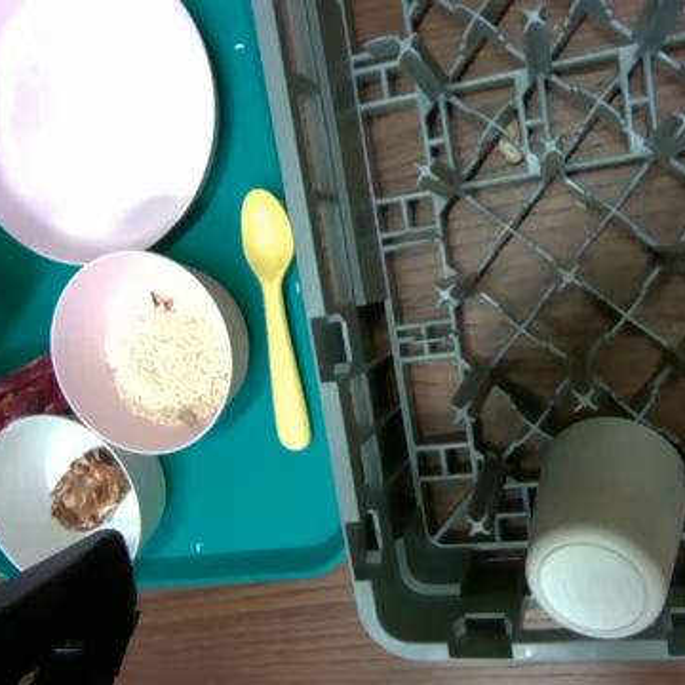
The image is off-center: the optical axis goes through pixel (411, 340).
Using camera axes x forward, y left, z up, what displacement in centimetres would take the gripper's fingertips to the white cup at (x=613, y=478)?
[17.8, -9.0, -2.7]
